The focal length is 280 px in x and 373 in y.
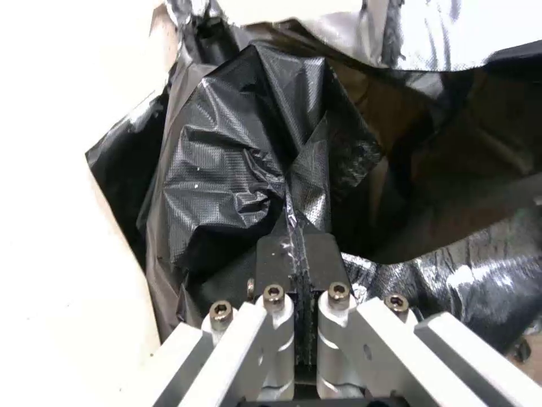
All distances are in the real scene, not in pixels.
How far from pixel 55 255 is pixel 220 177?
8.44 inches

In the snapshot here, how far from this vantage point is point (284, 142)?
0.16 m

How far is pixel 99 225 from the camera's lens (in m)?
0.27

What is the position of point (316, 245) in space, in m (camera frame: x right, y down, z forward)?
(0.020, 0.013, 0.118)

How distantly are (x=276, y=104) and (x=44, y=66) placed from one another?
0.21 meters

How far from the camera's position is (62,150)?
0.25 metres

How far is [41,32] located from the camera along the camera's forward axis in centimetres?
22.9

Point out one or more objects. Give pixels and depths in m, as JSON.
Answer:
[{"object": "trash bag", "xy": [226, 186], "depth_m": 0.141}]

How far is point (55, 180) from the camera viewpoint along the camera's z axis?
248 millimetres

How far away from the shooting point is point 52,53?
0.23m

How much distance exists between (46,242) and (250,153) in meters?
0.23

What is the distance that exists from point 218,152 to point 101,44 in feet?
0.62

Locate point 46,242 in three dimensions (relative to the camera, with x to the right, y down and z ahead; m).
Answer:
(-0.207, 0.025, 0.251)

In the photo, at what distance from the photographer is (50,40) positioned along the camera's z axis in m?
0.23

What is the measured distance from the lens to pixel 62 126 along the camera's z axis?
24.5 centimetres
